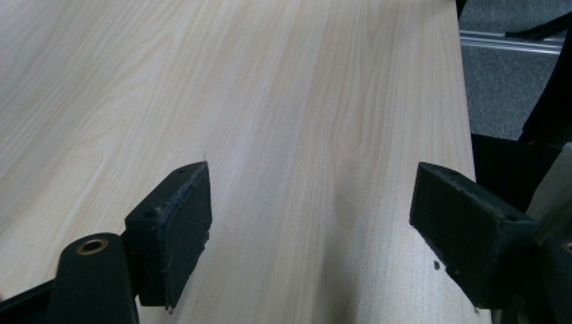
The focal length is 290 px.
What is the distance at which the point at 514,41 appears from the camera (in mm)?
1095

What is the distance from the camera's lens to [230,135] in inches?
7.64

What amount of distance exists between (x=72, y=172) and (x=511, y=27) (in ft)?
4.946

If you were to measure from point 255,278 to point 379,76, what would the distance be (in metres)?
0.161

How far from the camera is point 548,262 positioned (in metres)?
0.062

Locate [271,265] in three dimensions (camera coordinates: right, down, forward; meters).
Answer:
(-0.007, 0.053, 0.151)

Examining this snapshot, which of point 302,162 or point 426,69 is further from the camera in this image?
point 426,69

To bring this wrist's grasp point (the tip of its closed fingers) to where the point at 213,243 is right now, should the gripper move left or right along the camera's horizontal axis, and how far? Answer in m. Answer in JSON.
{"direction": "left", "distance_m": 0.049}

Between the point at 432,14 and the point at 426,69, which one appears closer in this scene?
the point at 426,69

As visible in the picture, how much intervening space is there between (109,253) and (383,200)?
5.45 inches

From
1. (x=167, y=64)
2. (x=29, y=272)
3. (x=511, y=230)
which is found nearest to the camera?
(x=511, y=230)

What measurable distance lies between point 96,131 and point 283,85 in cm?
13.6

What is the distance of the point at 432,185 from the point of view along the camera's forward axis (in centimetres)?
9.0

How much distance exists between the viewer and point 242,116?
0.202m

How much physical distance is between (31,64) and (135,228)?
269 mm

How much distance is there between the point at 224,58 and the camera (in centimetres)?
23.2

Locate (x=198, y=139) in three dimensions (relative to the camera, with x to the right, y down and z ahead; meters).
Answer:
(-0.058, -0.015, 0.194)

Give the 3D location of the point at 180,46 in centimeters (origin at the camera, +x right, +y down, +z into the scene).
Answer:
(-8.8, -9.6, 24.3)

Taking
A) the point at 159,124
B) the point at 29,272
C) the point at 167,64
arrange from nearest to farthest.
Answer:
1. the point at 29,272
2. the point at 159,124
3. the point at 167,64

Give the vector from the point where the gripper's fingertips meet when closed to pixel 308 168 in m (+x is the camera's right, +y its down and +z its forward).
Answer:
(0.004, -0.004, 0.065)

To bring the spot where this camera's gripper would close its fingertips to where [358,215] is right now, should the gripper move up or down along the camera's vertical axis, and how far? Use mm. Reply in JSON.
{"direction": "down", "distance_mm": 22}

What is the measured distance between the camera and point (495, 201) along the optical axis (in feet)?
0.240

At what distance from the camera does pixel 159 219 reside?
67 mm

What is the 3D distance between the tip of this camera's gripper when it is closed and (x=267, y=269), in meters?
0.063

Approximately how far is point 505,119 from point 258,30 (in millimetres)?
1001

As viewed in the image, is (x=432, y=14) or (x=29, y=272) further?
(x=432, y=14)

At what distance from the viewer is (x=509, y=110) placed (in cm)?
95.1
